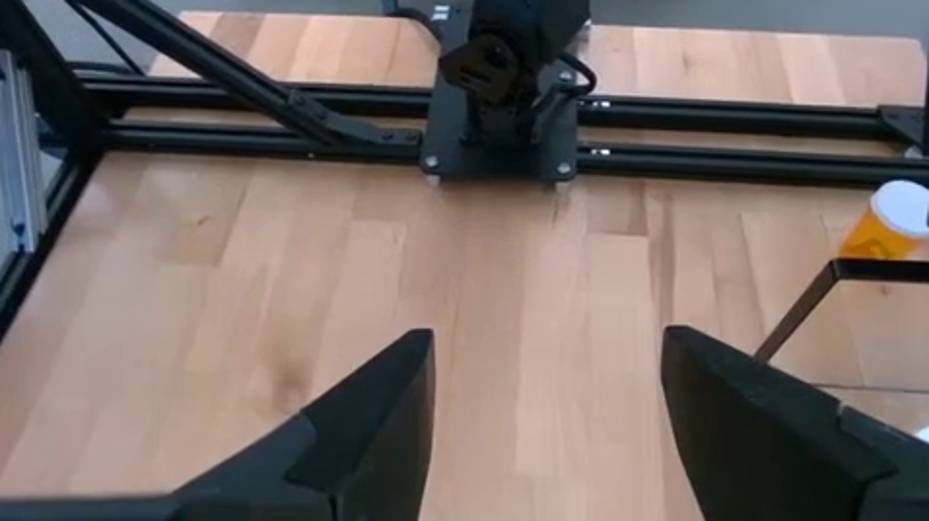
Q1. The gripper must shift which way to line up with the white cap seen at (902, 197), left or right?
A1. Right.

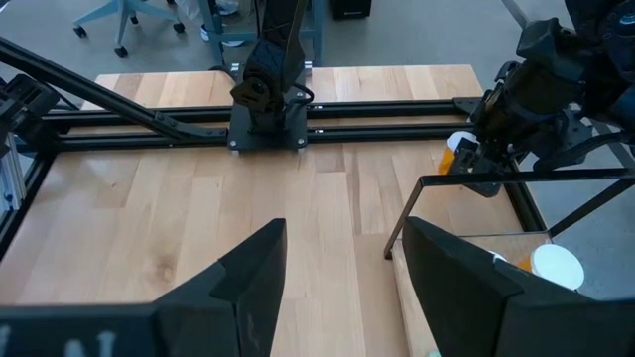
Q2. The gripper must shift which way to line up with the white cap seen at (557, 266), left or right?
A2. Right.

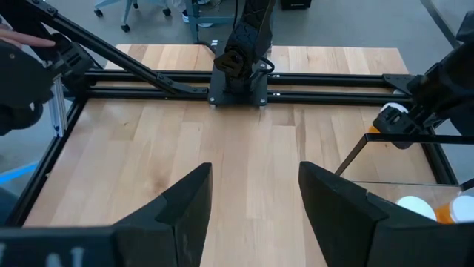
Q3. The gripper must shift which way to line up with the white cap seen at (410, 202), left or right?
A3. Right.

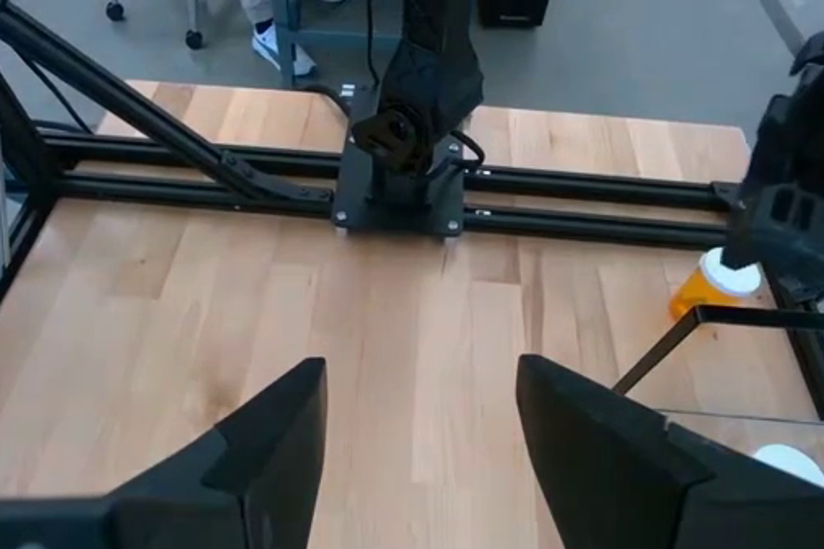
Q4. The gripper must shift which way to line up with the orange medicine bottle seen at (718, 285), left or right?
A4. Right.

